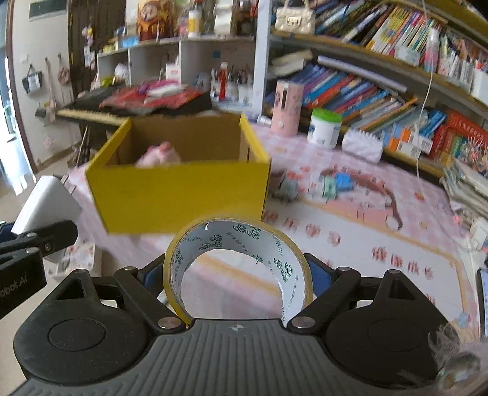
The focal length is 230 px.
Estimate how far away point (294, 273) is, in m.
0.12
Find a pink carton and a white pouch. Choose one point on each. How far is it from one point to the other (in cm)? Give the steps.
Pink carton: pixel (287, 108), depth ≈ 60.3 cm
White pouch: pixel (363, 146), depth ≈ 55.3 cm
Gap in the image plane ≈ 23.9 cm
Depth gap = 60.3 − 55.3 = 5.0 cm
Straight-line distance = √(gap in the image plane² + depth gap²) = √(23.9² + 5.0²) = 24.4 cm
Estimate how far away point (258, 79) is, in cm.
67.1
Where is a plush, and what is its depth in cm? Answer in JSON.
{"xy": [159, 155], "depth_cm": 36.7}
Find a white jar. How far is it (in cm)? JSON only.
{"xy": [324, 128], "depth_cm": 56.8}
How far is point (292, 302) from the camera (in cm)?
11.3
